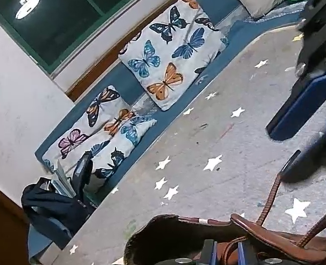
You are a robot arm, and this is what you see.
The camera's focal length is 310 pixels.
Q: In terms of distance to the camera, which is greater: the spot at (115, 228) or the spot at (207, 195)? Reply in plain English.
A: It's the spot at (115, 228).
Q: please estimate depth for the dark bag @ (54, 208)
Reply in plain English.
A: 118cm or so.
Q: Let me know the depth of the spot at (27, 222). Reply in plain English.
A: It's 204cm away.
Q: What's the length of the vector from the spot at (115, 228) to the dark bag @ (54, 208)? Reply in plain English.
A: Somewhere around 84cm.
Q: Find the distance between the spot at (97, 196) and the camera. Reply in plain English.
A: The camera is 144cm from the spot at (97, 196).
